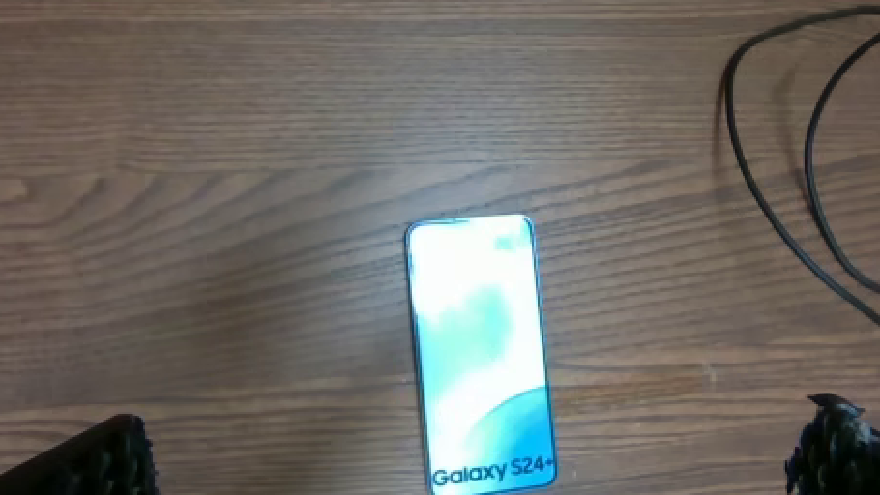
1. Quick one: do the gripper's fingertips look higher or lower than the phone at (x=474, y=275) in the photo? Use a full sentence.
In the photo, the gripper's fingertips appear lower than the phone at (x=474, y=275).
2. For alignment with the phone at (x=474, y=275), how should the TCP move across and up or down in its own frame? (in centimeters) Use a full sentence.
It's 1.1 centimeters to the right and 11.4 centimeters down in the gripper's frame.
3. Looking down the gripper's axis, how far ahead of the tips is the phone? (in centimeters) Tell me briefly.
Still 24.6 centimeters.
